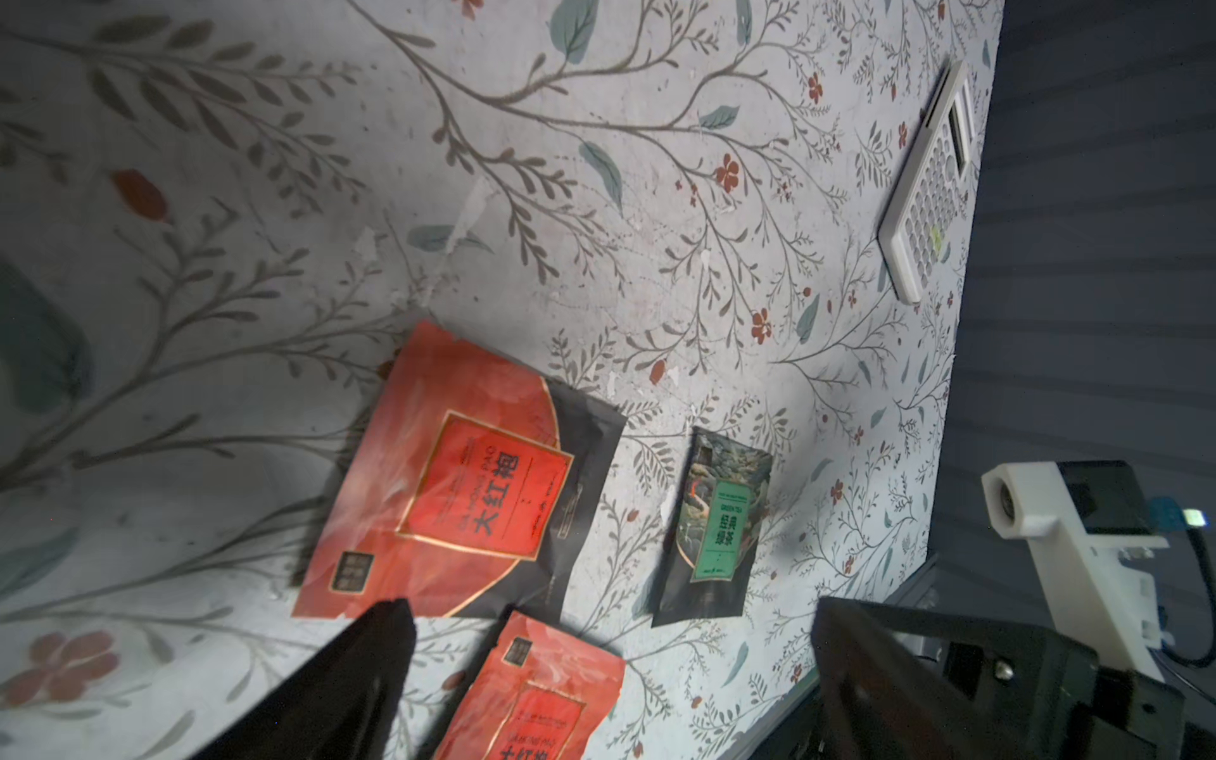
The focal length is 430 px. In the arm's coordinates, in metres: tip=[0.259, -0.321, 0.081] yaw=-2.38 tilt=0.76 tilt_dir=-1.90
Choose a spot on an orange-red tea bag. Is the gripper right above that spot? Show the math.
Orange-red tea bag: at (455, 486)
Spot straight below the gripper: (492, 523)
Gap right in the image: about -0.011 m
Gap up in the image: about 0.015 m
Image right, in the arm's axes = (cos(yaw), sin(yaw)) = (cos(-2.38), sin(-2.38)) = (-0.724, -0.690)
Image up, in the arm's axes = (-sin(yaw), cos(yaw)) = (0.690, -0.724)
Move = gap right * image right + gap up * image up = -0.011 * (-0.724, -0.690) + 0.015 * (0.690, -0.724) = (0.018, -0.003) m
Target = tip + move = (0.259, -0.321) + (0.018, -0.003) = (0.277, -0.324) m
Distance to move = sqrt(0.018^2 + (-0.003)^2) = 0.018 m
Lined up (within 0.02 m)? 0.018 < 0.02, so yes
